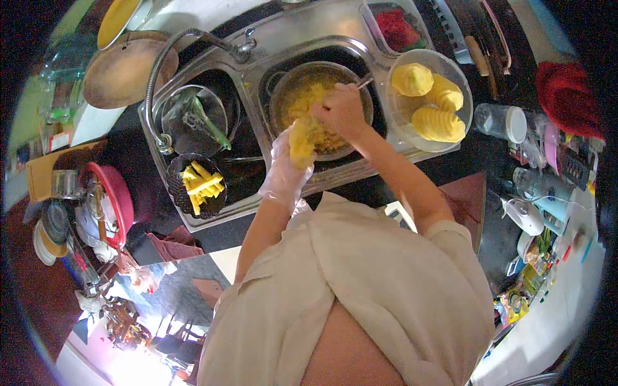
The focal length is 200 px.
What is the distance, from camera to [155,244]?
0.619 meters

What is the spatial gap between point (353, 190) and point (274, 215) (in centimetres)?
22.7

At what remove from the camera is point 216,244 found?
1.946 feet

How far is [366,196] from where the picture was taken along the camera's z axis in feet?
1.598

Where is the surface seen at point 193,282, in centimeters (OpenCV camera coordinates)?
(-134.7, 99.4, 188.8)

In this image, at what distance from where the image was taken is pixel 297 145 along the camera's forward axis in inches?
14.63

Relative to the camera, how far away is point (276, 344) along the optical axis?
15.6 centimetres

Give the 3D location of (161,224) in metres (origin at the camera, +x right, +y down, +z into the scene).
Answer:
(-0.545, 0.100, 0.583)

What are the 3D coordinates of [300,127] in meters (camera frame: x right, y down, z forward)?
(-0.016, -0.141, 0.384)

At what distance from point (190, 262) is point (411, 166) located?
2.077 m

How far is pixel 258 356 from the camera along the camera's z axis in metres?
0.147

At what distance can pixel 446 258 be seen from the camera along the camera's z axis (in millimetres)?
190

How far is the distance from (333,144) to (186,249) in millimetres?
621

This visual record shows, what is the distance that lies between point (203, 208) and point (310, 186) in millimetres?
336

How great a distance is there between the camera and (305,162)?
383 mm

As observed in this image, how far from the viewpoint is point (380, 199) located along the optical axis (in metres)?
0.483
